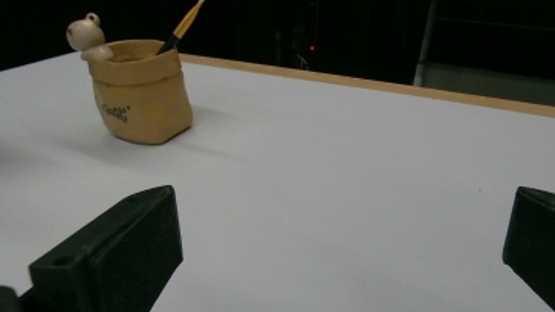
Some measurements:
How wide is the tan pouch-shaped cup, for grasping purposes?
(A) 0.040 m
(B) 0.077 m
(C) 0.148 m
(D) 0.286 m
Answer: B
